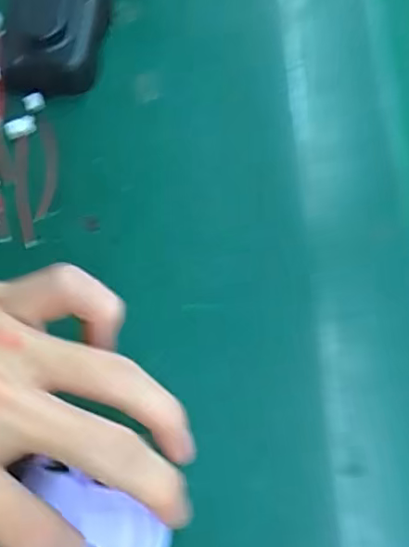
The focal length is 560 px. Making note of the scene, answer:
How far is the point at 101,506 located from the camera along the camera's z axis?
220 millimetres

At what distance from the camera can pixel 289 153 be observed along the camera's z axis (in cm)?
29.1

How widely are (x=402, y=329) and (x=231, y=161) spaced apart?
4.99 inches

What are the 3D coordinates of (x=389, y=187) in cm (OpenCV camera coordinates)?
(9.8, -4.5, 29.9)

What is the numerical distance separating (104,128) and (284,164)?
0.096 metres

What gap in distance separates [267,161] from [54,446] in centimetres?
18.4

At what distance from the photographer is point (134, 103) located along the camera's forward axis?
0.299 metres

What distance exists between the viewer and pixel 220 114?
0.982ft

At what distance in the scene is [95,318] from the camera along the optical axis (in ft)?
0.636

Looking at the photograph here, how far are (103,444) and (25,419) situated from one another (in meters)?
0.025

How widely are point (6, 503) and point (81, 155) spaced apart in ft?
0.584

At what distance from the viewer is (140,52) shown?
0.308 metres

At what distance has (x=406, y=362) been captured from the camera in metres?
0.296

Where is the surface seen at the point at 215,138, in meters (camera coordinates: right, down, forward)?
(0.006, -0.070, 0.298)

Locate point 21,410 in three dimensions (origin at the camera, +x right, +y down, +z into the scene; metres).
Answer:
(-0.055, 0.041, 0.168)

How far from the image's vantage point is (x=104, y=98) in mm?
302

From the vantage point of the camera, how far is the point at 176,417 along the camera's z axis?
0.206 metres

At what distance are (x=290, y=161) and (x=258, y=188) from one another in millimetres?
21
